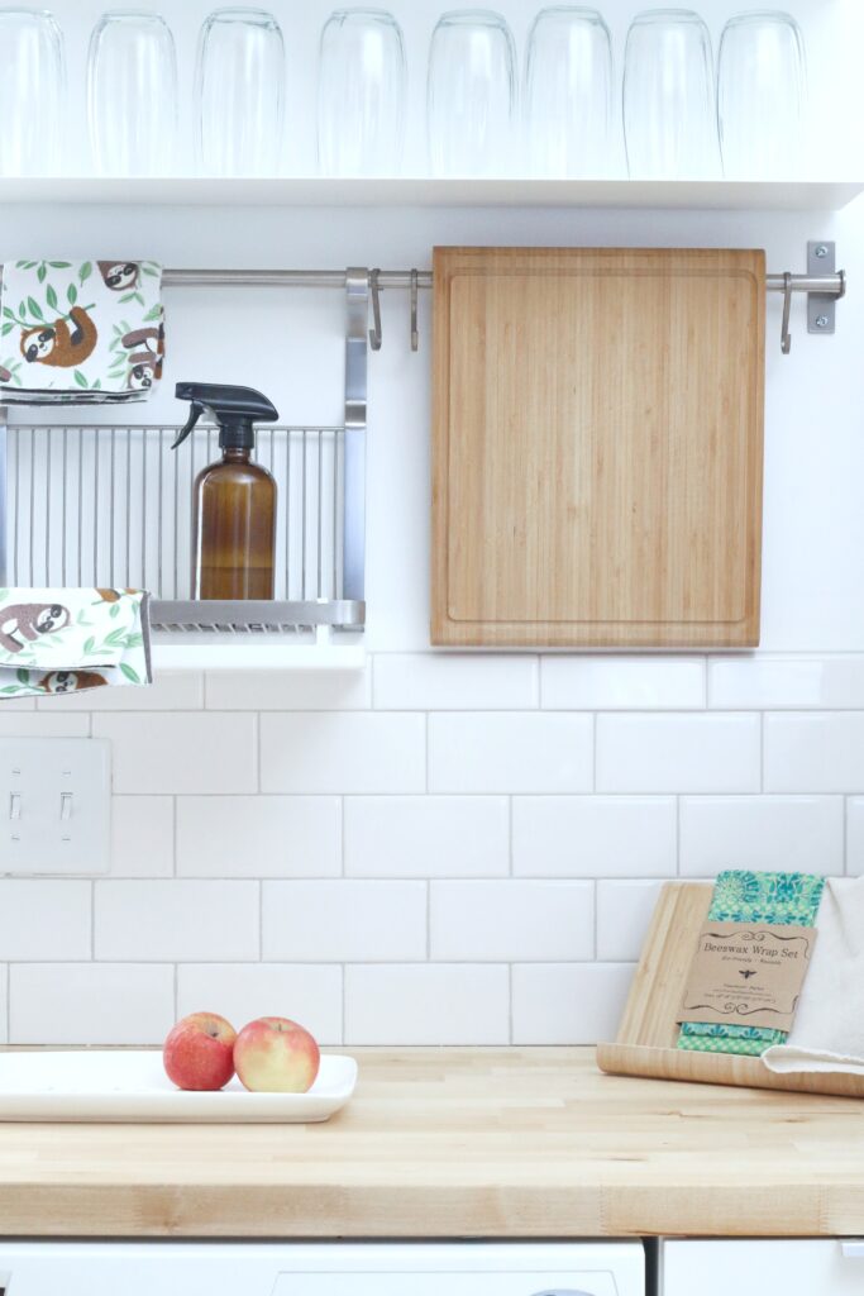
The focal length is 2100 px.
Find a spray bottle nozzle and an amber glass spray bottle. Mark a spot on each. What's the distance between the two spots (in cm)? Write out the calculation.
Spray bottle nozzle: at (225, 411), depth ≈ 180.4 cm
Amber glass spray bottle: at (232, 496), depth ≈ 181.0 cm
Gap across the image ≈ 7.3 cm
Depth gap = 181.0 - 180.4 = 0.6 cm
Total distance = sqrt(gap across the image^2 + depth gap^2) = sqrt(7.3^2 + 0.6^2) = 7.3 cm
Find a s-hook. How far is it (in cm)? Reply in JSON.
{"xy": [786, 315], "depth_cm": 191.1}
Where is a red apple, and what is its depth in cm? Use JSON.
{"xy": [276, 1057], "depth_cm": 169.6}
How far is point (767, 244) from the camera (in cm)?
194.0
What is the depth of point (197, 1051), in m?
1.71
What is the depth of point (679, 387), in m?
1.90
